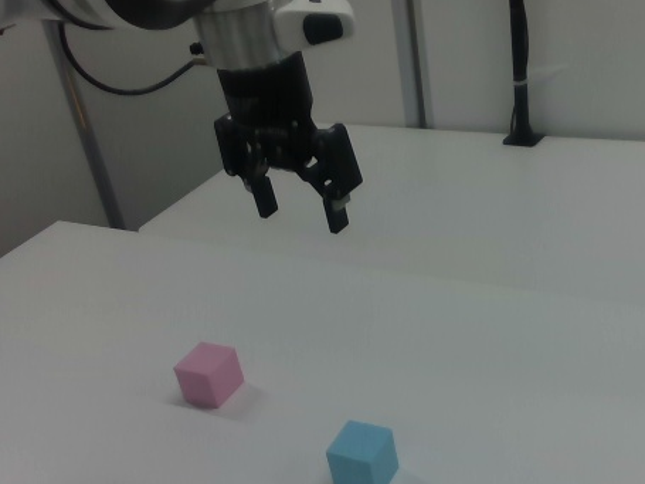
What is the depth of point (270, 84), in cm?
72.3
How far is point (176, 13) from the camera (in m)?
0.624
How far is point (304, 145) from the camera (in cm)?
76.1
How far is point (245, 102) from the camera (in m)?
0.733
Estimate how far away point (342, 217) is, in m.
0.796
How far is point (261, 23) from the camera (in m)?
0.689
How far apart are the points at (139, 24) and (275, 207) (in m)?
0.273
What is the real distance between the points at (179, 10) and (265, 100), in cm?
12.2
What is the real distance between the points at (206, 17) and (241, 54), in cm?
3.9
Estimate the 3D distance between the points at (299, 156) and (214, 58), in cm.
11.2
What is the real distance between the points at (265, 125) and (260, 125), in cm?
0.5
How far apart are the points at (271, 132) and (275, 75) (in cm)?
6.6
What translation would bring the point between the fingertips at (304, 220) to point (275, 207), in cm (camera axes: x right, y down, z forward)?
-3.1, -1.6, 2.7
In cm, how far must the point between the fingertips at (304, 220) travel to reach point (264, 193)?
5.0
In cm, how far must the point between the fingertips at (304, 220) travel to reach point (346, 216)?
5.6
